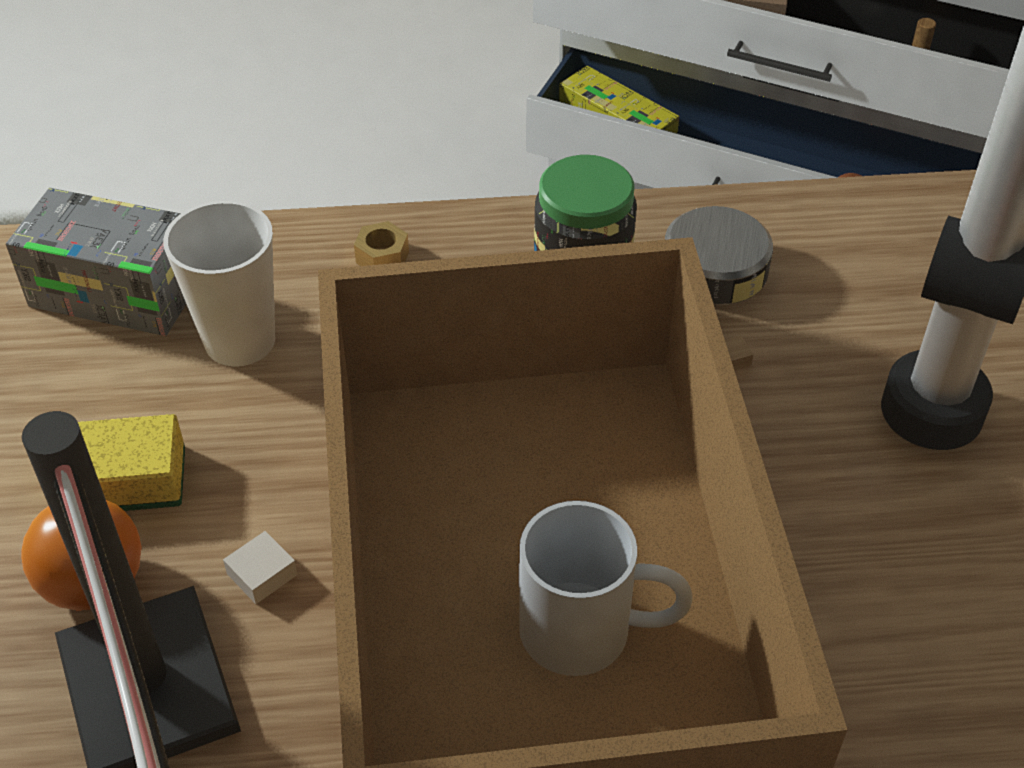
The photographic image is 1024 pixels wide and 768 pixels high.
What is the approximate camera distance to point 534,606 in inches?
33.12

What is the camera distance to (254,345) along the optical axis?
1.046 m

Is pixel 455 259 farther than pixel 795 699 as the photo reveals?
Yes

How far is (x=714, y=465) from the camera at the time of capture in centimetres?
92.5

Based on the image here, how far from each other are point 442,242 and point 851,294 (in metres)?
0.331

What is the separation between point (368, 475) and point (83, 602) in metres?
0.211

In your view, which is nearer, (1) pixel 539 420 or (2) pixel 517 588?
(2) pixel 517 588

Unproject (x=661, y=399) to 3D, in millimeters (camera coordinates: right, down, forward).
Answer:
(110, 11, 1032)

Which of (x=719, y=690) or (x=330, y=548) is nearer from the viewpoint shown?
(x=719, y=690)

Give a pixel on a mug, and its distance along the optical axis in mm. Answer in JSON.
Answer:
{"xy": [585, 564], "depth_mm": 903}

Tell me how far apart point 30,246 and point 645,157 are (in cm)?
135.3

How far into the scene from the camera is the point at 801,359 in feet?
3.486

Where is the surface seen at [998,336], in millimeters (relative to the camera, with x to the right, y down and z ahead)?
(374, -37, 1079)

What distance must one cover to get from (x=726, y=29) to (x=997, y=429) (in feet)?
3.825

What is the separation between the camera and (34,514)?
0.966 metres

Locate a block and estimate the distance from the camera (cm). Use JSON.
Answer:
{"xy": [260, 567], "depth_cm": 91.7}

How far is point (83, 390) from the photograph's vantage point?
1042mm

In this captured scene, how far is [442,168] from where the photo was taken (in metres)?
2.510

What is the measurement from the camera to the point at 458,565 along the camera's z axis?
934 millimetres
